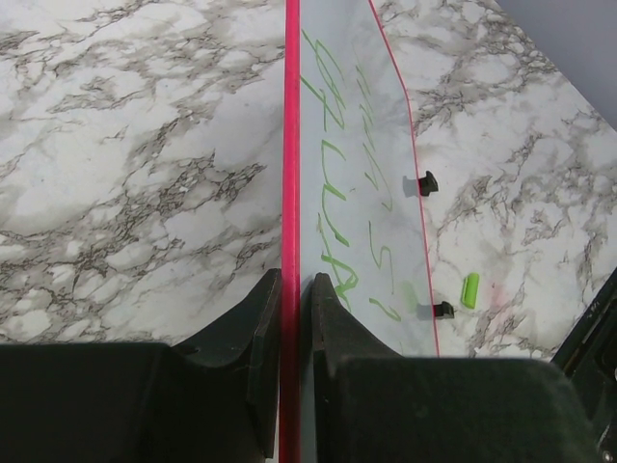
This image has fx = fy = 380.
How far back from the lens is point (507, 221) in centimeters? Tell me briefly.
Looking through the camera, point (507, 221) is about 48.9 centimeters away.
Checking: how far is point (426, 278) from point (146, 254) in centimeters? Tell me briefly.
A string stretched from point (426, 278) to point (146, 254) would measure 27.7 centimeters.
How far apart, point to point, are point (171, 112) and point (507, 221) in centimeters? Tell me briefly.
A string stretched from point (171, 112) to point (507, 221) would measure 43.1 centimeters.
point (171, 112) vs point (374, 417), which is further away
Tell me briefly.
Between point (171, 112) and point (374, 417), the object deeper in the scene is point (171, 112).
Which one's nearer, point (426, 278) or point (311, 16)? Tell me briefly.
Between point (426, 278) and point (311, 16), the lens is nearest to point (311, 16).
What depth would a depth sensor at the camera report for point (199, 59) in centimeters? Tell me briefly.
The z-distance from the camera to point (199, 59) is 43.8 centimeters.
